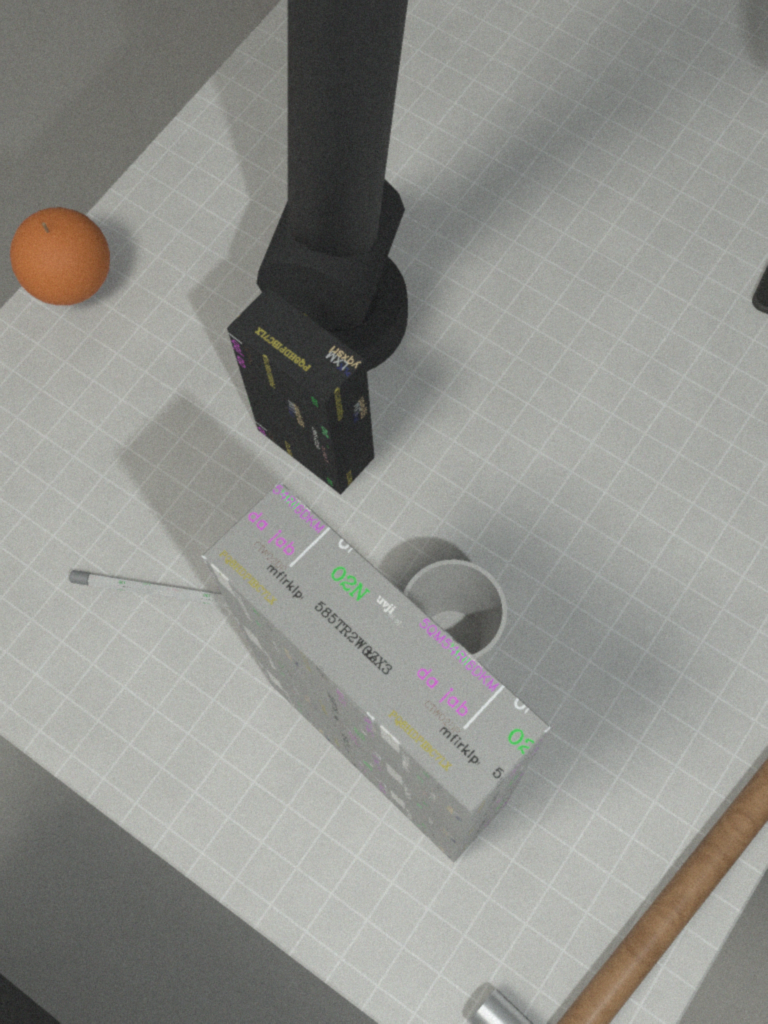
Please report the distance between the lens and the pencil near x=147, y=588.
around 877 mm
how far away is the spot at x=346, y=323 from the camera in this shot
around 867 mm
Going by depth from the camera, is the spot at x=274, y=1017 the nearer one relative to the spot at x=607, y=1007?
no
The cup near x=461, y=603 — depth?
around 854 mm
